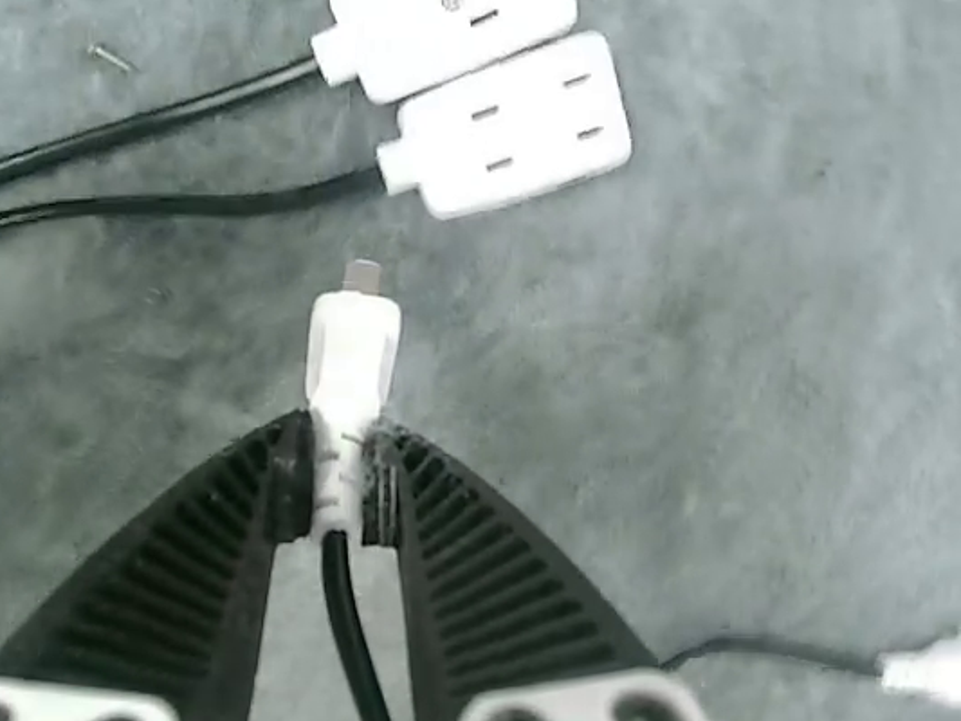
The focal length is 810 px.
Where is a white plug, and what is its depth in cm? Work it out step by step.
Pixel: (534, 123)
Opposite edges: (383, 176), (619, 93)
Size in pixels = √((619 − 383)² + (176 − 93)²) = 250 px
Physical size ≈ 5.7 cm
Depth = focal length × physical size ÷ size in pixels = 810 × 5.7 ÷ 250 = 18.5 cm
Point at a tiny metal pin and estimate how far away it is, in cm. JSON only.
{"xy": [98, 49], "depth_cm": 18.8}
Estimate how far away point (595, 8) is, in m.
0.199
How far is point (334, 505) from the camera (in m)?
0.126
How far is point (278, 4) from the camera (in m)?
0.190
